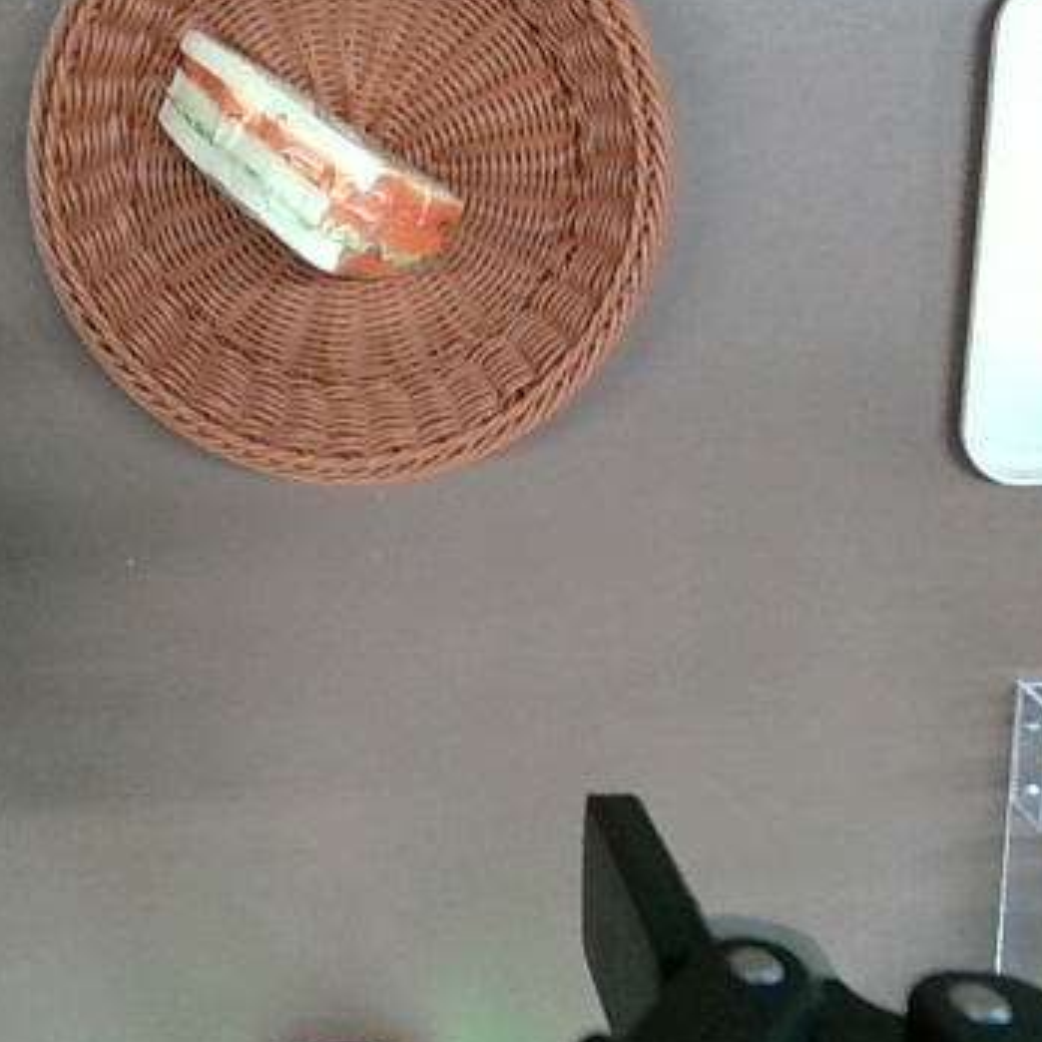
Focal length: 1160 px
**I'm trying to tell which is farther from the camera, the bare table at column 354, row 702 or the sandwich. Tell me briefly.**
The bare table sits farther back.

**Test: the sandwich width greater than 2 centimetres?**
yes

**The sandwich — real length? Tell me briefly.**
About 14 centimetres, I think.

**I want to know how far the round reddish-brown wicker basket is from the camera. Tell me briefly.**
Approximately 56 centimetres.

